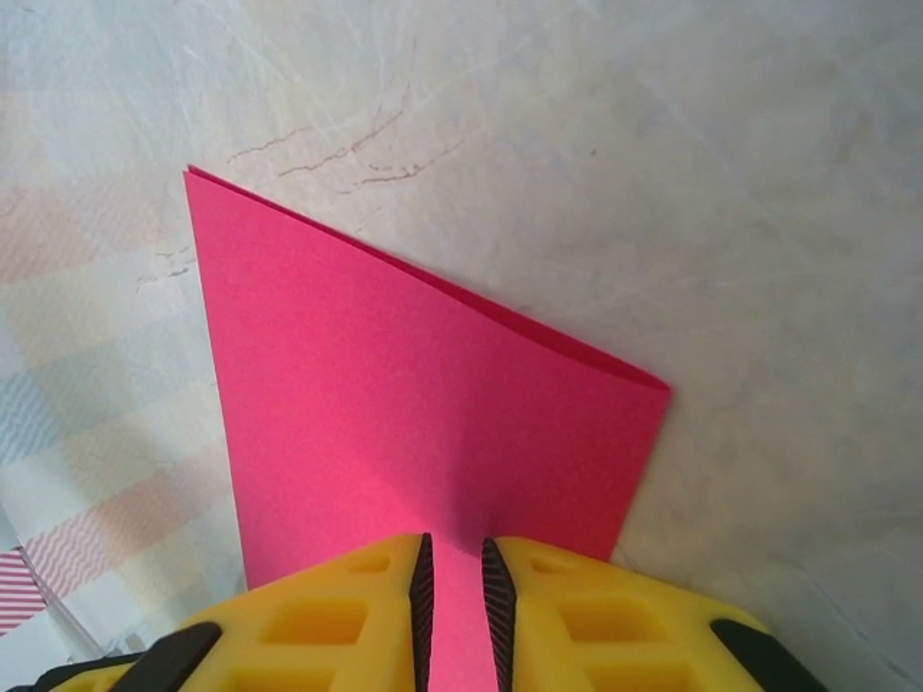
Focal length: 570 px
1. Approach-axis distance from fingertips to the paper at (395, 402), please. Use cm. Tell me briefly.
I'd say 1.2 centimeters.
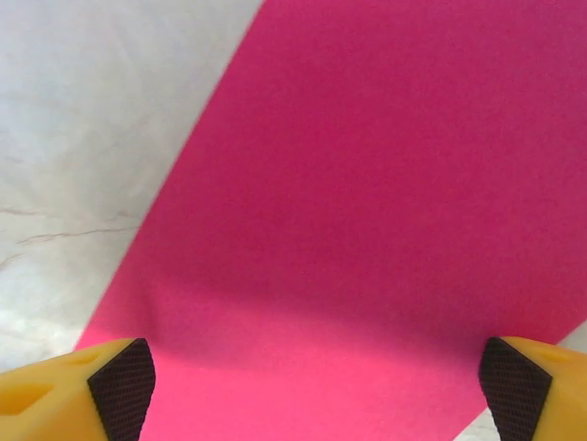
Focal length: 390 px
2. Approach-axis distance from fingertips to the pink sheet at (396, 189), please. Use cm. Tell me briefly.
I'd say 1.0 centimeters.
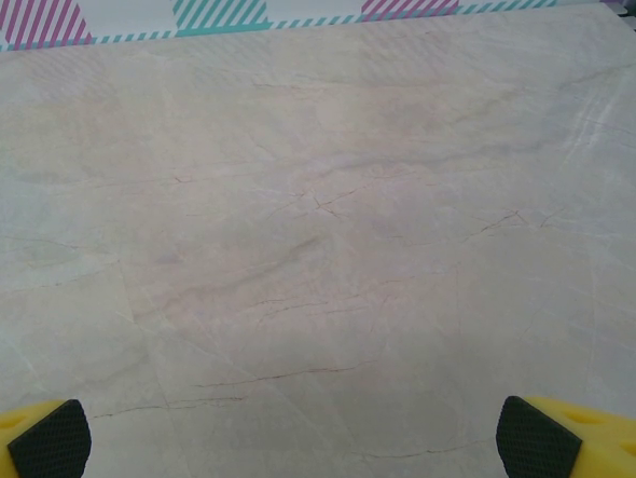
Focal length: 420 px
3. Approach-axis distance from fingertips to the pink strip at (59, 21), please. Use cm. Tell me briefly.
I'd say 37.5 centimeters.
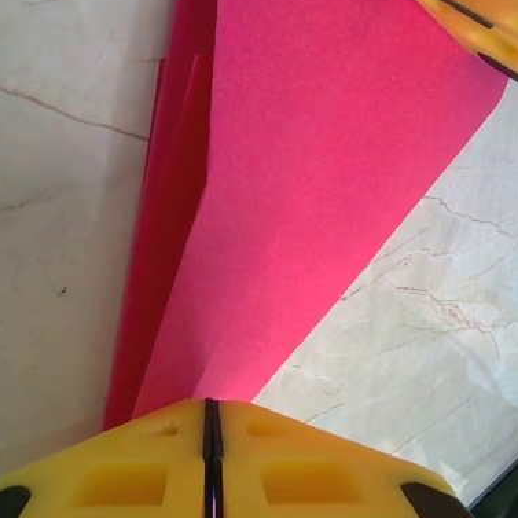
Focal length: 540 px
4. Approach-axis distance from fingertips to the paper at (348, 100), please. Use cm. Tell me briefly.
I'd say 2.7 centimeters.
